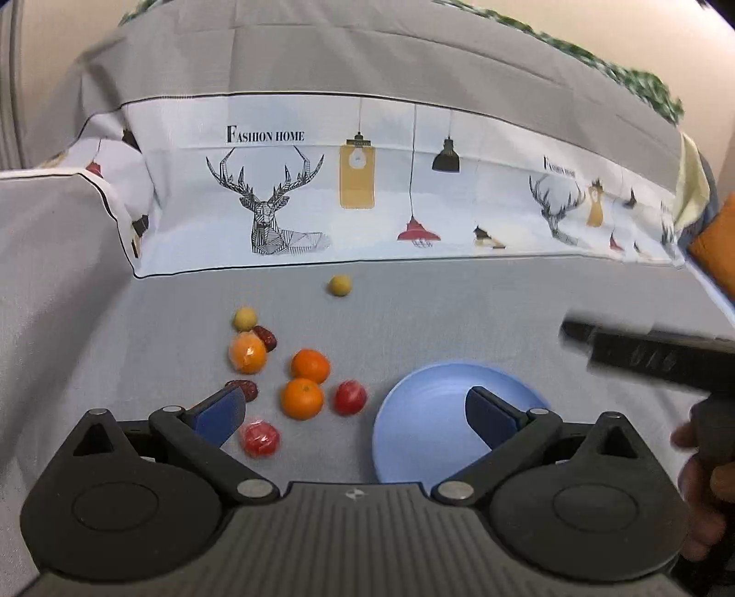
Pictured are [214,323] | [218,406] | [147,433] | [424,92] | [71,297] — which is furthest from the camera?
[424,92]

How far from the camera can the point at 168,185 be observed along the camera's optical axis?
1.480 feet

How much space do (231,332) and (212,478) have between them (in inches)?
12.89

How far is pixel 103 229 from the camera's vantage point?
312 mm

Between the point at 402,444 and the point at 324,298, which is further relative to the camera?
the point at 324,298

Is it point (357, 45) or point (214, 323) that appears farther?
point (357, 45)

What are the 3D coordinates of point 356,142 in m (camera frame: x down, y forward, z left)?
(-0.276, 0.531, 0.003)

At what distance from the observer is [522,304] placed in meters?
0.479

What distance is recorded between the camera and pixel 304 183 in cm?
53.8

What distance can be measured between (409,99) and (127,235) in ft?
1.624

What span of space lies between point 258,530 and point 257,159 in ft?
1.806

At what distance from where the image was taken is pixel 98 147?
355 mm

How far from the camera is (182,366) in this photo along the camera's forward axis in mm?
324

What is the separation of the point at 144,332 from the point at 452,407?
0.356m

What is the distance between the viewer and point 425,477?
0.882 feet

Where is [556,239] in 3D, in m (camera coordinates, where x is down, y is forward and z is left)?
(-0.148, 0.660, -0.441)

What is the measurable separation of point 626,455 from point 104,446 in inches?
5.59

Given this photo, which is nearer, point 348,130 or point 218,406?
point 218,406

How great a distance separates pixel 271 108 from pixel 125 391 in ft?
1.503

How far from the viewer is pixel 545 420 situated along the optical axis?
8.4cm

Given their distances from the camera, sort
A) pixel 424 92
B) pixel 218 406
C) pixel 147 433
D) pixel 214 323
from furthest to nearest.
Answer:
pixel 424 92, pixel 214 323, pixel 218 406, pixel 147 433

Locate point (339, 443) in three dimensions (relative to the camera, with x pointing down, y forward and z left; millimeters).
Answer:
(125, 291, 17)

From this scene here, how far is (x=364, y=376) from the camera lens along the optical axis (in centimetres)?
35.4
